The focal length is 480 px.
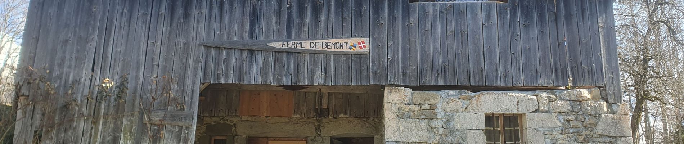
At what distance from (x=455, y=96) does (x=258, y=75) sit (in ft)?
7.70

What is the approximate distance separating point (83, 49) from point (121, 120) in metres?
0.99

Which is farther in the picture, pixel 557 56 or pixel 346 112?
pixel 346 112

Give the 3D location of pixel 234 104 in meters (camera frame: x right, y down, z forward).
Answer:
(-1.79, 0.55, 7.93)

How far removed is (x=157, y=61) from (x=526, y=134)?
443 cm

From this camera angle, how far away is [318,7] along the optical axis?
231 inches

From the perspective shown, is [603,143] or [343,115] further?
[343,115]

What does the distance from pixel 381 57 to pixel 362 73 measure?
1.01ft

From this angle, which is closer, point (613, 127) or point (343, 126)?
point (613, 127)

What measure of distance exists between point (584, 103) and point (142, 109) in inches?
204

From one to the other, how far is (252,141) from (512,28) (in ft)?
15.1

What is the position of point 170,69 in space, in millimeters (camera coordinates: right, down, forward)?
(-2044, -28, 5656)

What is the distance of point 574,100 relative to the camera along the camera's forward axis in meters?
5.59

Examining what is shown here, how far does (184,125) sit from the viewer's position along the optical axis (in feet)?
18.2

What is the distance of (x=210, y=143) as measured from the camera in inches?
314

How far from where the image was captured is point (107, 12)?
582 centimetres

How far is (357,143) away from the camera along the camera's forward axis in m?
8.48

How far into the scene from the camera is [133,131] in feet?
18.1

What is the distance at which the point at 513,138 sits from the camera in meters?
5.75

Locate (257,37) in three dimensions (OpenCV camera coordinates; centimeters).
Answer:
(-102, -41, 574)

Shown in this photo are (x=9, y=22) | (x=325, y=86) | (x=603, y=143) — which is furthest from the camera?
(x=9, y=22)

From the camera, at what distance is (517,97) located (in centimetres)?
557

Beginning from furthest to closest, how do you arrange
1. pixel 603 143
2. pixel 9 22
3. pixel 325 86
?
pixel 9 22, pixel 325 86, pixel 603 143
